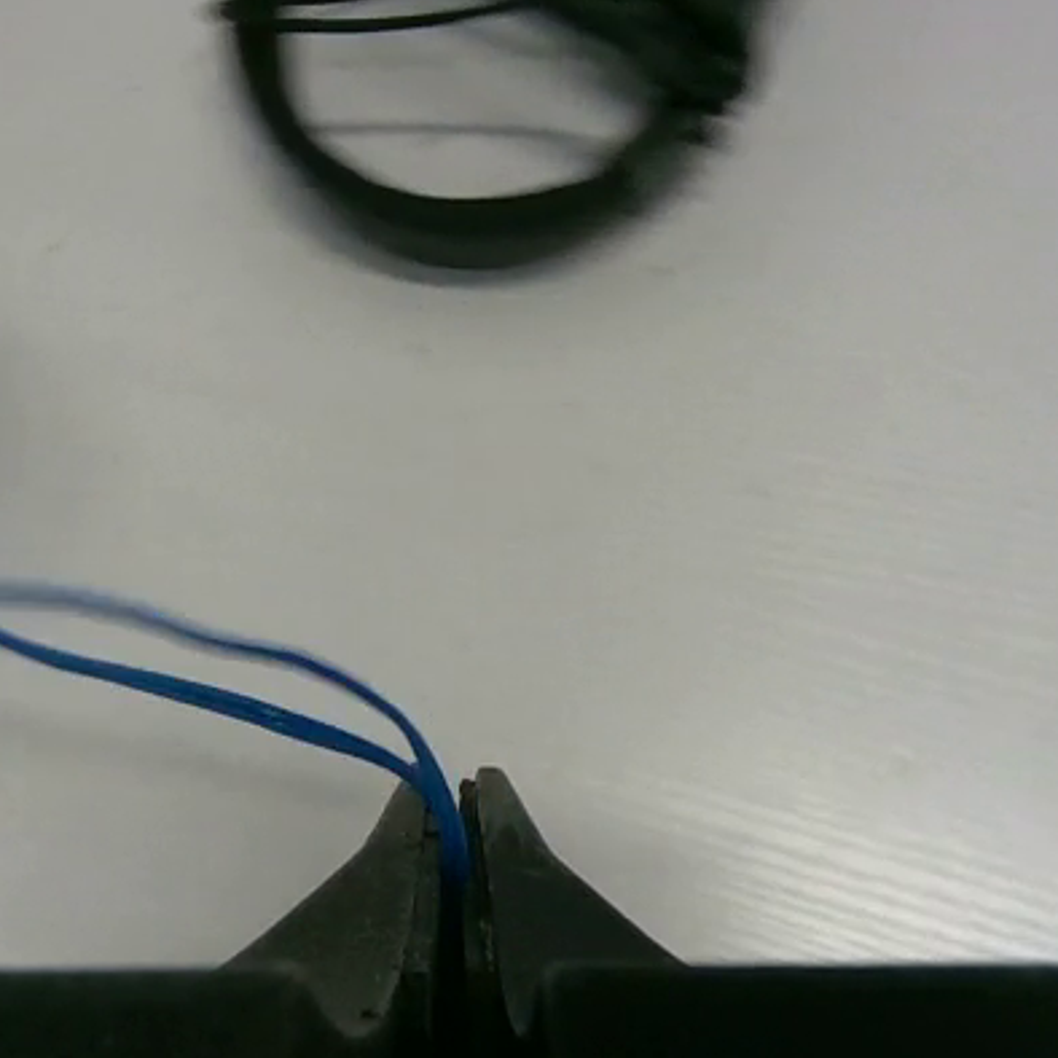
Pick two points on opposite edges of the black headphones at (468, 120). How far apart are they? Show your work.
Actual span ≈ 13.0 cm
Edge pixels: (261, 120), (715, 120)
Apparent span = 715 - 261 = 454 px
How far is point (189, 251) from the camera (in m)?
0.335
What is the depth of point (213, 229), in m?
0.335
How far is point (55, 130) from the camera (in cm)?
35.7
